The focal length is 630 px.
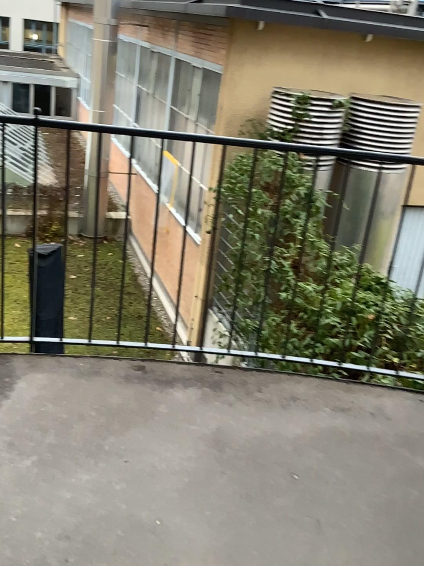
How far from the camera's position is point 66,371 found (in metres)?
2.66

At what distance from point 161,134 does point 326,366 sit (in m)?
1.26

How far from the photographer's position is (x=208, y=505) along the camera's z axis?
80.9 inches

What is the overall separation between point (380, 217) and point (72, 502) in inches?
64.9

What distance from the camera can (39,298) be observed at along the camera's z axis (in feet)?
8.83

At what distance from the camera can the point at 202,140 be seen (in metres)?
2.50

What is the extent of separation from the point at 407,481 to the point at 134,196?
1.51 meters

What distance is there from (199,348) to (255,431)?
0.54 meters

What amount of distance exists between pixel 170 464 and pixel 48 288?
95 centimetres

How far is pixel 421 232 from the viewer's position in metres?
2.68

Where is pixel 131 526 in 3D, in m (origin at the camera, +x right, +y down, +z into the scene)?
(-0.24, 0.73, 1.93)

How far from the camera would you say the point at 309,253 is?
2.75 meters

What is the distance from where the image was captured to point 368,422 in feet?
8.52

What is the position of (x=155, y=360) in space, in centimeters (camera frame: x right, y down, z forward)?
(-25, 34, 283)

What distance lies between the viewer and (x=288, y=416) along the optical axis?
258 centimetres

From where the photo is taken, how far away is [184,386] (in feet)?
8.80

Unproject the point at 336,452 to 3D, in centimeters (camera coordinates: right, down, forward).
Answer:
(46, 63, 240)
